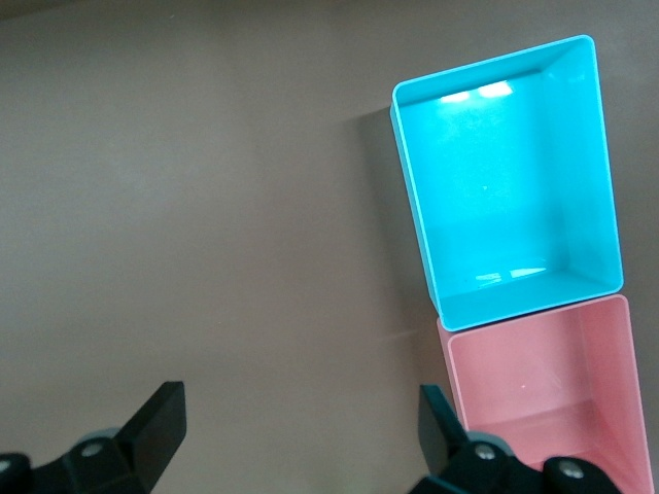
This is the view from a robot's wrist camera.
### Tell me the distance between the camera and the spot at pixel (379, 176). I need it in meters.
0.584 m

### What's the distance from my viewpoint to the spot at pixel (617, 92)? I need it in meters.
0.563 m

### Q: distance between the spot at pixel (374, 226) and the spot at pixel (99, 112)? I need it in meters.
0.431 m

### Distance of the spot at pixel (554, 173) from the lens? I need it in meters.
0.581 m

